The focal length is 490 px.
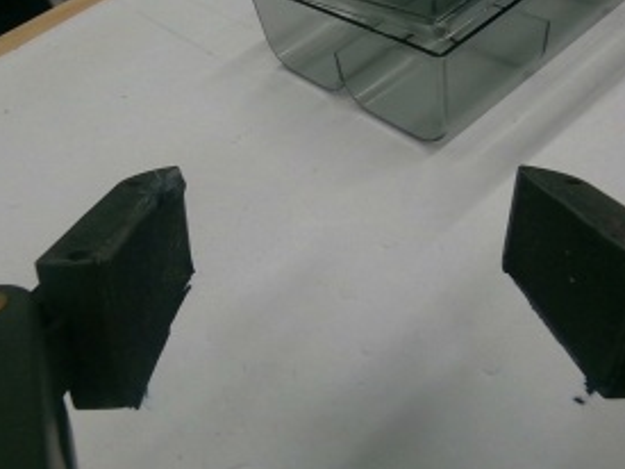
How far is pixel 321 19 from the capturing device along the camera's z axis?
0.21 metres

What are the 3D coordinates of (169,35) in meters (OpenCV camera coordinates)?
(-0.091, -0.127, 0.314)

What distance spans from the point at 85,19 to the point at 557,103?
332 millimetres

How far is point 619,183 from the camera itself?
0.17 m

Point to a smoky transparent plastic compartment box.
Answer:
(432,28)

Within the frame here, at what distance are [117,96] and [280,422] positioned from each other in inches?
8.55

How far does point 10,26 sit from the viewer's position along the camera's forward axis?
141.9 cm

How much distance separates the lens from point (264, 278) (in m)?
0.18

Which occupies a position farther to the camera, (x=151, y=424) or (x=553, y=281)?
(x=151, y=424)

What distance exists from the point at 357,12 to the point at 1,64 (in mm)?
281

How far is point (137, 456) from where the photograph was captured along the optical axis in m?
0.15

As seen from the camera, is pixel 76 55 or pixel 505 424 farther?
pixel 76 55

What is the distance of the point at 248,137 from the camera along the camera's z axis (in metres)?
0.23

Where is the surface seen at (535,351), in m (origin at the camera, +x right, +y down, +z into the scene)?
(0.063, 0.033, 0.138)

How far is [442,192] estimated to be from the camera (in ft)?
0.60

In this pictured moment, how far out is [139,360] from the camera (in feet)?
0.28

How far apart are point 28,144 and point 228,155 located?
126mm

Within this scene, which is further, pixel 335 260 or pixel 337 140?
pixel 337 140

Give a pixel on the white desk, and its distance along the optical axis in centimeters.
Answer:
(330, 335), 15.6 centimeters
